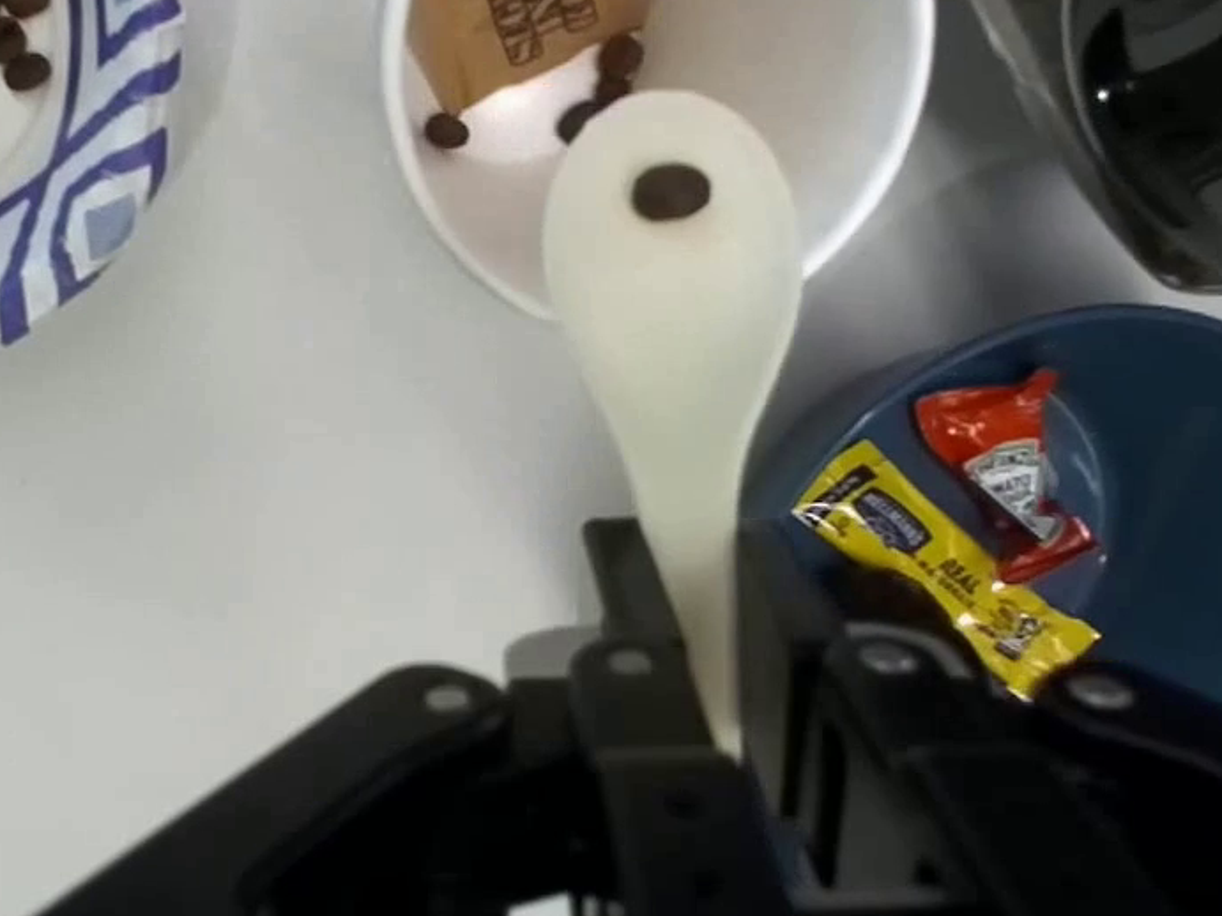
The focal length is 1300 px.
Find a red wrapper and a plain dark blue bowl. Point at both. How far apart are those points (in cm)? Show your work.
Red wrapper: pixel (977, 421), depth ≈ 35.4 cm
Plain dark blue bowl: pixel (1205, 465), depth ≈ 34.4 cm
Difference across the image ≈ 5.8 cm
Depth difference = 35.4 - 34.4 = 1.0 cm
Straight-line distance = √(difference across the image² + depth difference²) = √(5.8² + 1.0²) = 5.9 cm
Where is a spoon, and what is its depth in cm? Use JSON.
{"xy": [671, 230], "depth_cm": 17.0}
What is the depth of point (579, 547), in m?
0.365
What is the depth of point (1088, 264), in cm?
36.6
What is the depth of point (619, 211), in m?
0.171
